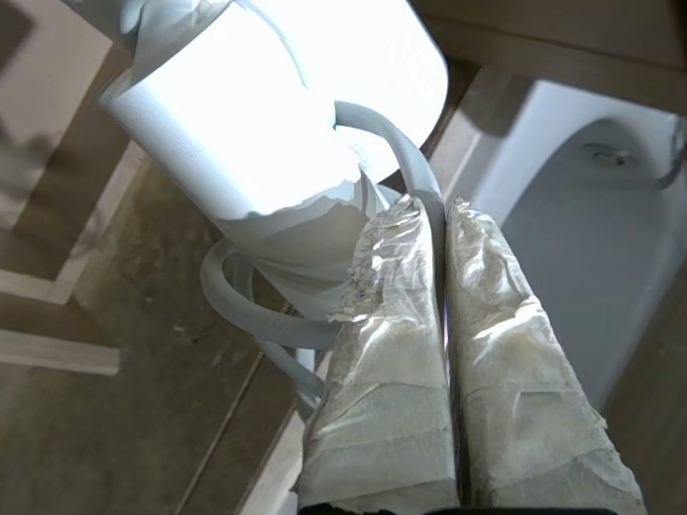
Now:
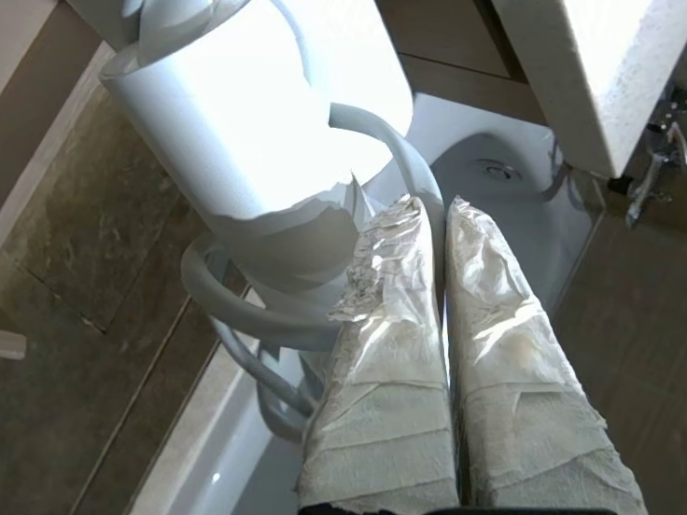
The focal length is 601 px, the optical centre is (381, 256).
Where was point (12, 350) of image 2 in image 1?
[106, 366]
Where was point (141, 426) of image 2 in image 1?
[237, 446]
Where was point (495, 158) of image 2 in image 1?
[608, 143]
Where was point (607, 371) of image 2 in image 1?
out of view
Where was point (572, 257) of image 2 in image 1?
[681, 246]
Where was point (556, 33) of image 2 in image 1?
out of view
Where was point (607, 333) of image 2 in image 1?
out of view
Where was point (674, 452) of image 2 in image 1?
out of view
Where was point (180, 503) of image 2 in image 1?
out of view
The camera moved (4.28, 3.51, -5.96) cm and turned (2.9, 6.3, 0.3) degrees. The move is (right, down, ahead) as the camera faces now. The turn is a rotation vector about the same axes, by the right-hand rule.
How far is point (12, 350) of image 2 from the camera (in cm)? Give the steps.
Match in image 1: (106, 366)
Lens distortion: small
Without the rotation = (106, 366) rotated by (-2.9, -6.3, -0.3) degrees = (19, 407)
Parallax in y = 407 - 350 = 57 px
Pixels from centre = 407 - 256 = 151 px
Depth = (focal length · move down - pixels from centre · move ahead) / parallax = (601 · 3.51 - 151 · (-5.96)) / 57 = (2109.51 - (-899.96)) / 57 = 3009.47 / 57 = 52.8 cm
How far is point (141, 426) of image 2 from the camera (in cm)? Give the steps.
Match in image 1: (237, 446)
Lens distortion: small
Without the rotation = (237, 446) rotated by (-2.9, -6.3, -0.3) degrees = (163, 488)
Parallax in y = 488 - 426 = 62 px
Pixels from centre = 488 - 256 = 232 px
Depth = (focal length · move down - pixels from centre · move ahead) / parallax = (601 · 3.51 - 232 · (-5.96)) / 62 = (2109.51 - (-1382.72)) / 62 = 3492.23 / 62 = 56.3 cm
